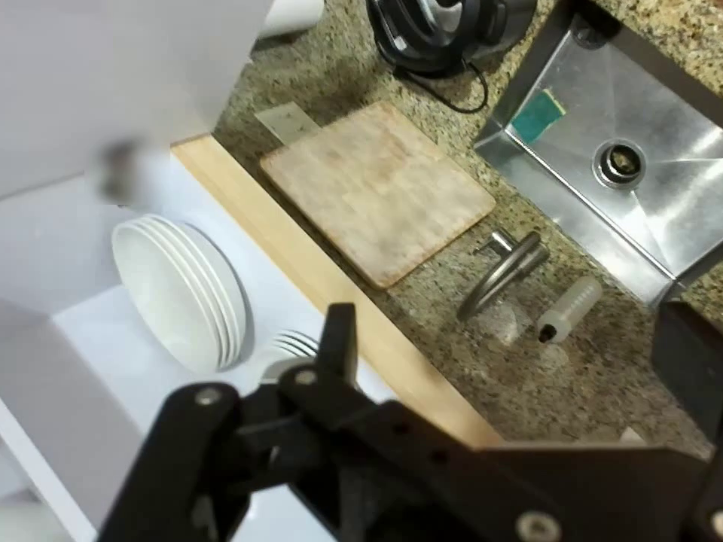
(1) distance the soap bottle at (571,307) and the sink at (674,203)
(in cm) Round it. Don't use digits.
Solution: thirty-two centimetres
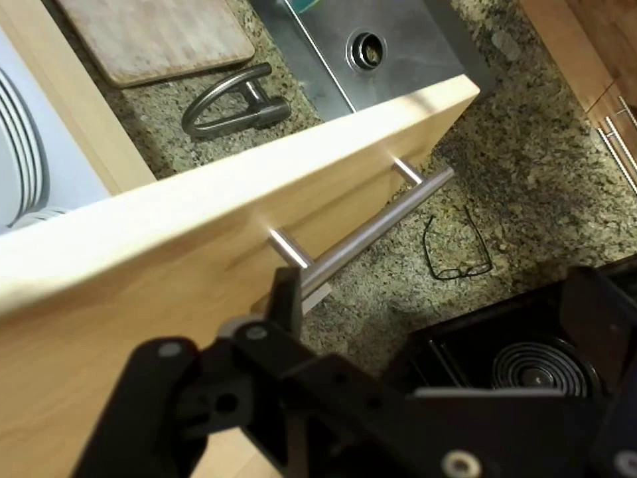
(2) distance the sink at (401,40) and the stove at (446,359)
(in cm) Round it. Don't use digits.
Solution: seventy-six centimetres
